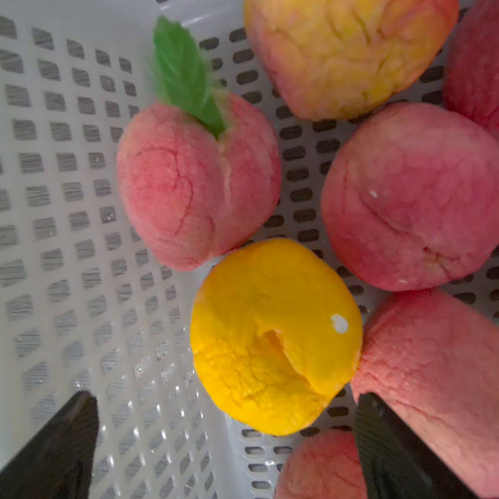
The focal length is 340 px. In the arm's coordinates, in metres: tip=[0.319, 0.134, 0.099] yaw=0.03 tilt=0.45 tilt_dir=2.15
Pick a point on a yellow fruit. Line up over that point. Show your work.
Yellow fruit: pixel (275, 334)
Spot straight below the gripper: (255, 362)
Gap right in the image ≈ 0.007 m
Gap up in the image ≈ 0.009 m
Image right, in the arm's axes = (cos(yaw), sin(yaw)) = (cos(0.03), sin(0.03)) = (1.000, 0.030)
Image up, in the arm's axes = (-sin(yaw), cos(yaw)) = (-0.030, 1.000)
Move = gap right × image right + gap up × image up = 0.007 × (1.000, 0.030) + 0.009 × (-0.030, 1.000) = (0.007, 0.009) m
Target = tip + move = (0.319, 0.134) + (0.007, 0.009) = (0.326, 0.143) m
Length of the move = √(0.007² + 0.009²) = 0.011 m
Lined up before the move (within 0.02 m)? 0.011 < 0.02, so yes
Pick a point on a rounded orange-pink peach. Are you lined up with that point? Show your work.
Rounded orange-pink peach: pixel (441, 364)
Spot straight below the gripper: (255, 362)
Gap right in the image ≈ 0.063 m
Gap up in the image ≈ 0.000 m
Image right, in the arm's axes = (cos(yaw), sin(yaw)) = (cos(0.03), sin(0.03)) = (1.000, 0.030)
Image up, in the arm's axes = (-sin(yaw), cos(yaw)) = (-0.030, 1.000)
Move = gap right × image right + gap up × image up = 0.063 × (1.000, 0.030) + 0.000 × (-0.030, 1.000) = (0.063, 0.002) m
Target = tip + move = (0.319, 0.134) + (0.063, 0.002) = (0.382, 0.136) m
Length of the move = √(0.063² + 0.002²) = 0.063 m
Lined up (within 0.02 m)? 0.063 ≥ 0.02, so no
